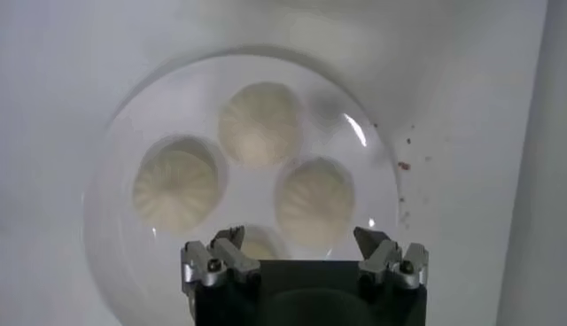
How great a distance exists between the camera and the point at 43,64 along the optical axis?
29.1 cm

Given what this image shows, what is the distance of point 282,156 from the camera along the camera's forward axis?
31.4 centimetres

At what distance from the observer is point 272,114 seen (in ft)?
1.01

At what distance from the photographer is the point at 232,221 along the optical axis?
1.018 ft

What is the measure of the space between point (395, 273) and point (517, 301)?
0.31 metres

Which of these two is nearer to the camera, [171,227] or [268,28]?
[171,227]

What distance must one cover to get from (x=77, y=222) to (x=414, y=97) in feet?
1.26

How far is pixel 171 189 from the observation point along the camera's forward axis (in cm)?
26.3

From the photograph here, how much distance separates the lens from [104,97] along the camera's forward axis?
0.975ft

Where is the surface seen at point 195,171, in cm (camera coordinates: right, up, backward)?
(-8.9, -0.5, -28.6)

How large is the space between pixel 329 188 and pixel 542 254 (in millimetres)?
260

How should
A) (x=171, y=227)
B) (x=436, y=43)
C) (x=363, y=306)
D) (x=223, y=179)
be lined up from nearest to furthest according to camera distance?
1. (x=363, y=306)
2. (x=171, y=227)
3. (x=223, y=179)
4. (x=436, y=43)

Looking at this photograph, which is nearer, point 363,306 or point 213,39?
point 363,306

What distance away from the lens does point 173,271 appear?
0.30 m

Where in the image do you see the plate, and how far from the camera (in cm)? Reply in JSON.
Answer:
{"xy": [376, 177], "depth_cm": 32.0}

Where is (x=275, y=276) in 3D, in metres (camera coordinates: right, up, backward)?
(-0.006, -0.058, -0.153)

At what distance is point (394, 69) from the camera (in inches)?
13.13

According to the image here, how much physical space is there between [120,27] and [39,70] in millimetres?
90
